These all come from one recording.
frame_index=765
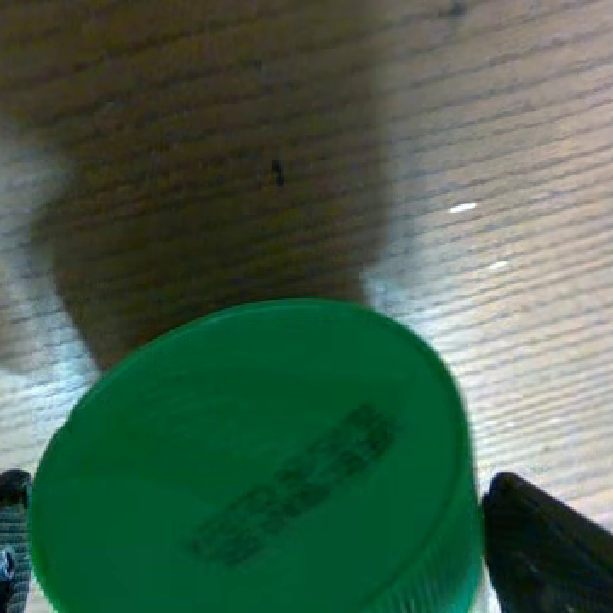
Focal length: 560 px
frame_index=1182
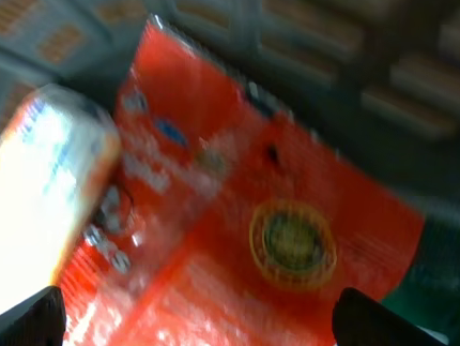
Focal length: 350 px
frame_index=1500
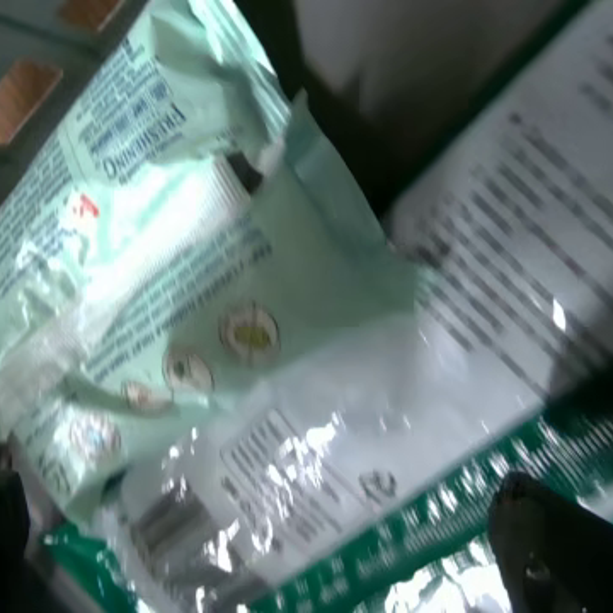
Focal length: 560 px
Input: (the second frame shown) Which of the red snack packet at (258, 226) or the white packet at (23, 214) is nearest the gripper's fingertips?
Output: The red snack packet.
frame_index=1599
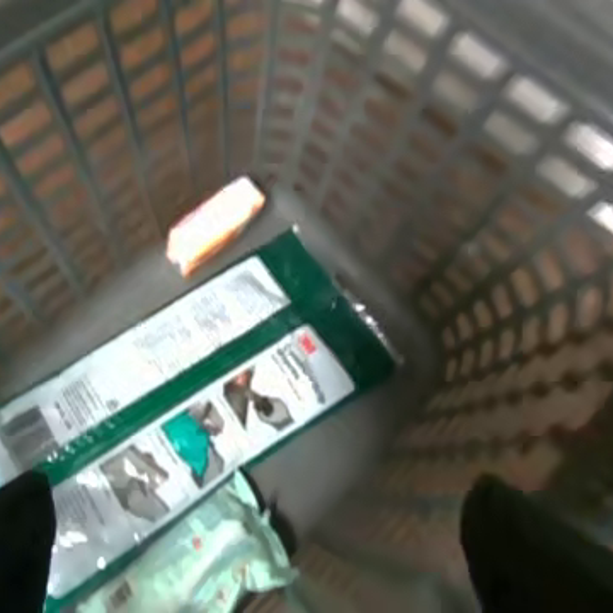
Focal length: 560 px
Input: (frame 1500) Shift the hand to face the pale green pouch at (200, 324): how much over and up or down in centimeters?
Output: 1.1 centimeters to the left, then 1.7 centimeters up.
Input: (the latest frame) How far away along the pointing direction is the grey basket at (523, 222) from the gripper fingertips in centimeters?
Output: 22.0 centimeters.
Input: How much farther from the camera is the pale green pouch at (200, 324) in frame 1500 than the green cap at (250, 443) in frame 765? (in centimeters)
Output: 3.7 centimeters.
